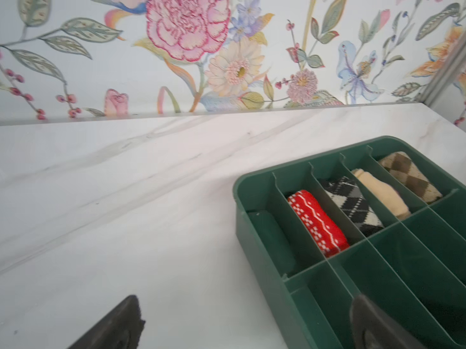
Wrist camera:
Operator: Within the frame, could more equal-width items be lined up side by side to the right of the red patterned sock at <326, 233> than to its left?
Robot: no
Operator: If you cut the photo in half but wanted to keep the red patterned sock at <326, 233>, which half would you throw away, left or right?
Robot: left
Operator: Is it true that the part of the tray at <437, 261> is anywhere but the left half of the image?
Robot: yes
